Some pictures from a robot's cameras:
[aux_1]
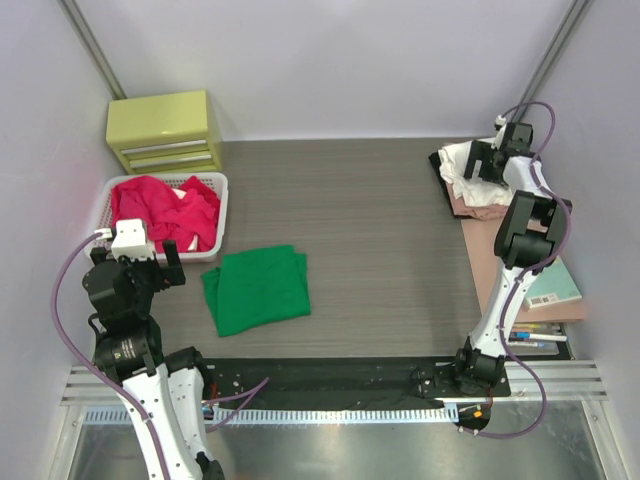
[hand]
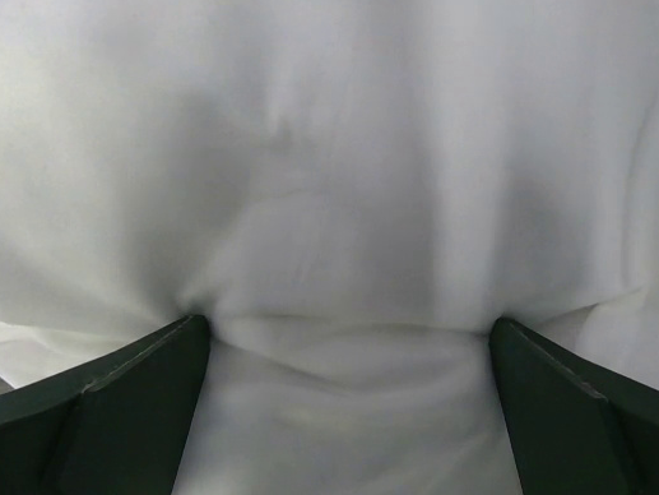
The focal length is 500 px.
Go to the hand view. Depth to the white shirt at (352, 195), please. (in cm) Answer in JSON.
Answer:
{"estimate_cm": 13.6}
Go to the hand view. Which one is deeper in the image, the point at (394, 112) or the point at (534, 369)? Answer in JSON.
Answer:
{"estimate": "point at (394, 112)"}
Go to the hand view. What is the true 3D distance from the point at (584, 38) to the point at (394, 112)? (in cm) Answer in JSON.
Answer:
{"estimate_cm": 5.6}
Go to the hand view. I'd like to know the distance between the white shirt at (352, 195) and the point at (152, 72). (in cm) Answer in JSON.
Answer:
{"estimate_cm": 6.3}
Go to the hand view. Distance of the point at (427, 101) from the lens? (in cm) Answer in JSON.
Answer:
{"estimate_cm": 13.4}
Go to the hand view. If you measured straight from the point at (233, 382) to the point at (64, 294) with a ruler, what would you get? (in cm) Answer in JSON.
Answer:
{"estimate_cm": 5.4}
